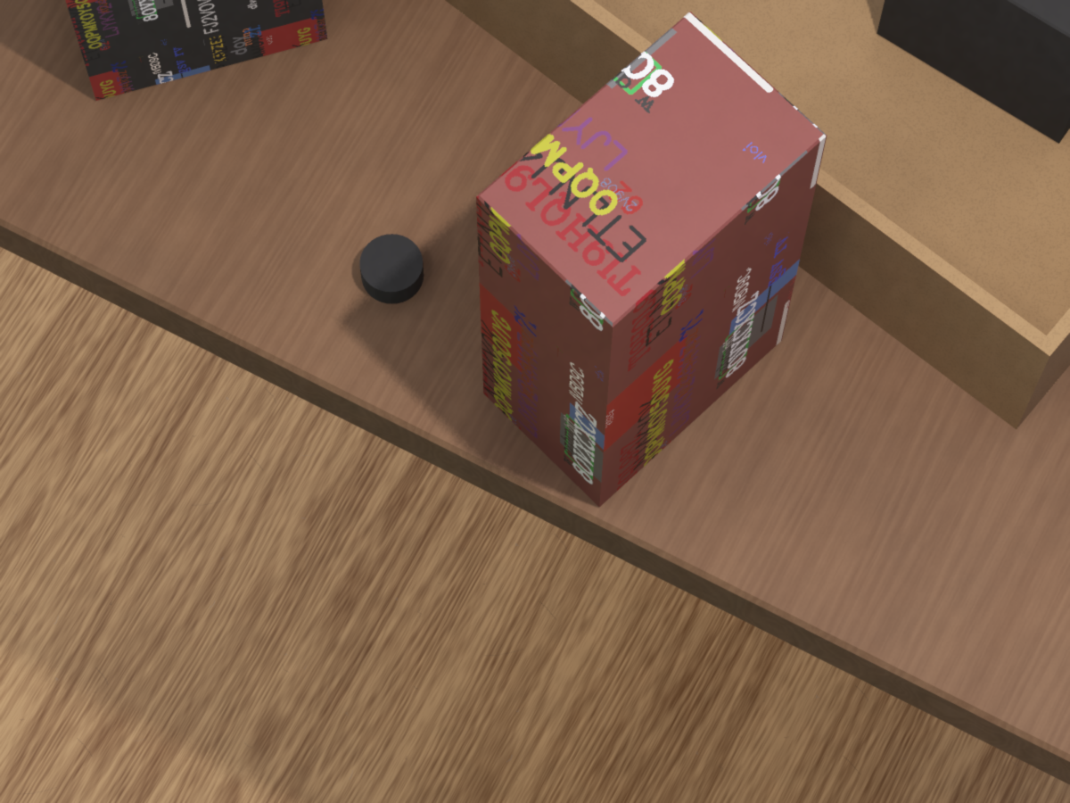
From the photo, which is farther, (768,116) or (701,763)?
(701,763)

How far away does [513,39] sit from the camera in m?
1.14

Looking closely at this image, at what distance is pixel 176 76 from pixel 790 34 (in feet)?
0.80

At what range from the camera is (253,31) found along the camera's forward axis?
1.13m

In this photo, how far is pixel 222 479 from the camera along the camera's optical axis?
1.89m

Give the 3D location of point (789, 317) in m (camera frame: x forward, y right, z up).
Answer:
(1.111, 0.098, 0.032)

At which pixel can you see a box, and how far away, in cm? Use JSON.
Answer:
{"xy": [643, 255], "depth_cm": 92.5}

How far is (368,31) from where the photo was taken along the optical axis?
115.4 centimetres

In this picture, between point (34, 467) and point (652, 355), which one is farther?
point (34, 467)

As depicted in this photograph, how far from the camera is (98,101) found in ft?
3.75

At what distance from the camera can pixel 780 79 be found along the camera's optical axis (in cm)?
114.4

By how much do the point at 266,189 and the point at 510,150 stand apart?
0.318 feet

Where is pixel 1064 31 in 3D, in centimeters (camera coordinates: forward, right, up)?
(106.4, 19.5, 13.6)

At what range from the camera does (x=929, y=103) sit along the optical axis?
1.14 metres

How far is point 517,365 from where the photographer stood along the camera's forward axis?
1034 millimetres

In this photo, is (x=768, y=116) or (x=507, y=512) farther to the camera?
(x=507, y=512)

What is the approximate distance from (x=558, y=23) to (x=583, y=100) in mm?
49

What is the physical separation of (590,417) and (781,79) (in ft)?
0.68
